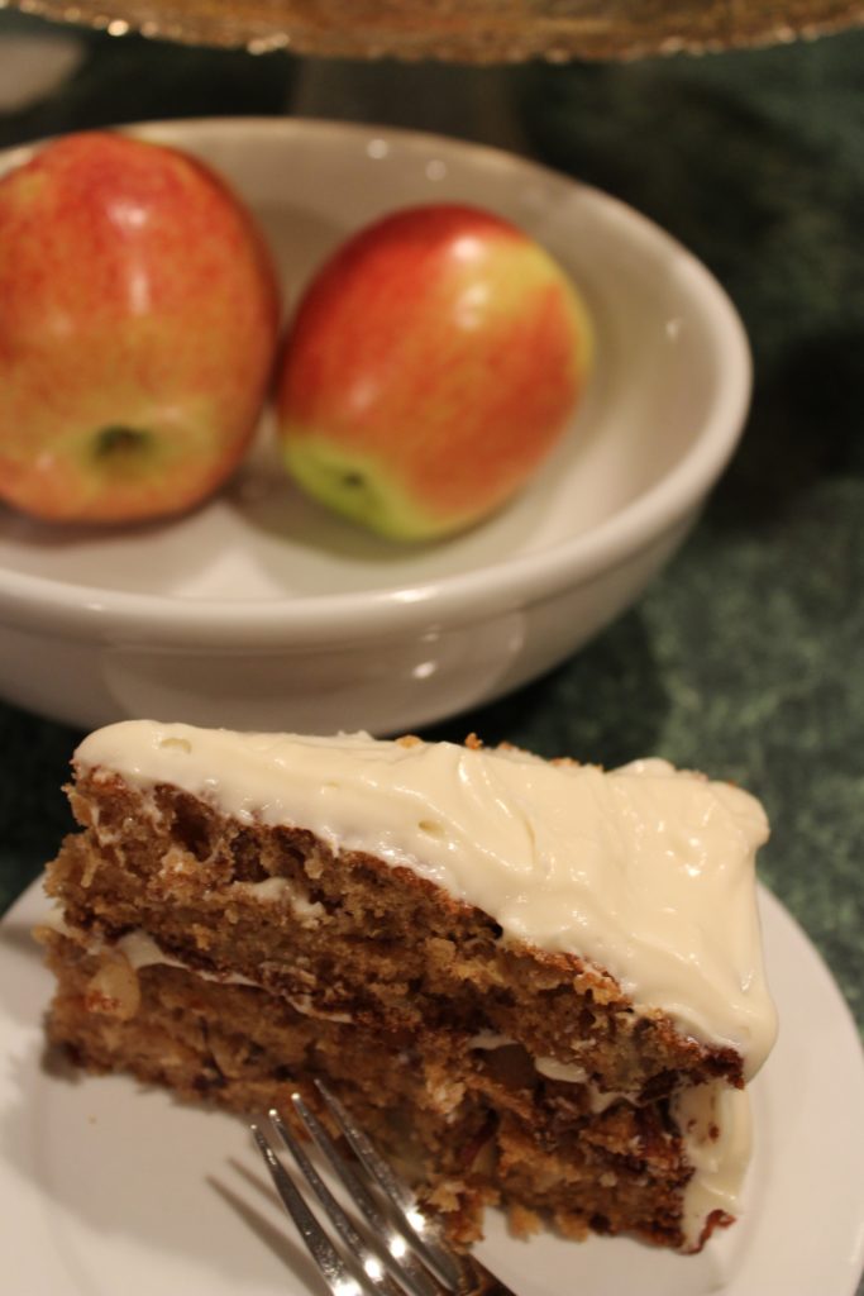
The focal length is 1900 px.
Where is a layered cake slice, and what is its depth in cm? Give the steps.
Position in the image: (429, 961)
Opposite edges: (61, 852), (765, 1054)
Span in the image = sqrt((765 - 61)^2 + (1054 - 852)^2) = 732 px
Physical span ≈ 10.5 cm
Depth = focal length * physical span / span in the image = 1900 * 10.5 / 732 = 27.3 cm
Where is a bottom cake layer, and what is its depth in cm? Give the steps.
Position in the image: (397, 1095)
Opposite edges: (51, 966), (730, 1220)
Span in the image = sqrt((730 - 51)^2 + (1220 - 966)^2) = 725 px
Physical span ≈ 10.8 cm
Depth = focal length * physical span / span in the image = 1900 * 10.8 / 725 = 28.3 cm
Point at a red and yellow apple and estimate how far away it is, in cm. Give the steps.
Position in the image: (429, 370)
Opposite edges: (340, 511), (520, 229)
Span in the image = sqrt((520 - 340)^2 + (511 - 229)^2) = 335 px
Physical span ≈ 6.6 cm
Depth = focal length * physical span / span in the image = 1900 * 6.6 / 335 = 37.4 cm
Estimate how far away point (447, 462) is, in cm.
37.3
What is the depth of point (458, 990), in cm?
27.4
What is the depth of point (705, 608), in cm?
41.0
